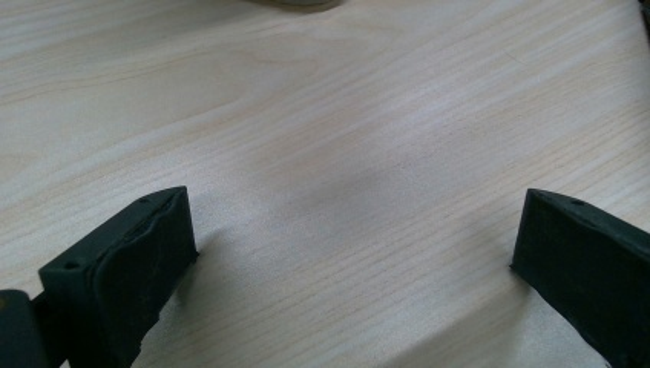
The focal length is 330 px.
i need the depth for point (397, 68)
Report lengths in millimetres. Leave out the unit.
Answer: 129
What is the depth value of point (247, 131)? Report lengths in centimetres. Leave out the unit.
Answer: 11.5
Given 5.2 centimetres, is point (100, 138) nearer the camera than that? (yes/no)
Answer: No
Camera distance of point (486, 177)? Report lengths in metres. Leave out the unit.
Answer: 0.109
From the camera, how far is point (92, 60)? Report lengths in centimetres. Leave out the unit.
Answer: 12.7
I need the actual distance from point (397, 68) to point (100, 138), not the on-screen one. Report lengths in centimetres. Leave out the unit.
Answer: 11.0
